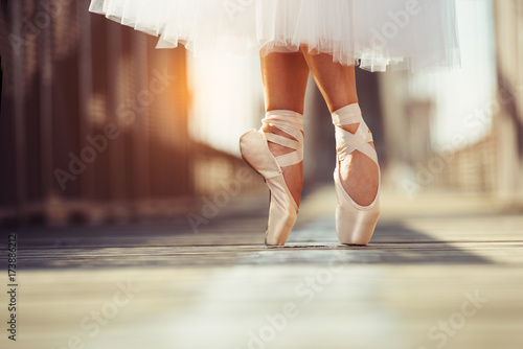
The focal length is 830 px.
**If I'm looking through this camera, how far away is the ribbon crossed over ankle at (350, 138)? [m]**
1.668 m

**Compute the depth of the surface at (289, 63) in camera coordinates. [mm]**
1721 mm

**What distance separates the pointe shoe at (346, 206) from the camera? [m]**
1.658 m

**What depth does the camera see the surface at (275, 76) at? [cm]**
170.8 cm

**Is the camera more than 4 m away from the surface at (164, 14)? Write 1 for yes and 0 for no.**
0

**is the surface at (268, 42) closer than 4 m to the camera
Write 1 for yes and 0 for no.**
1

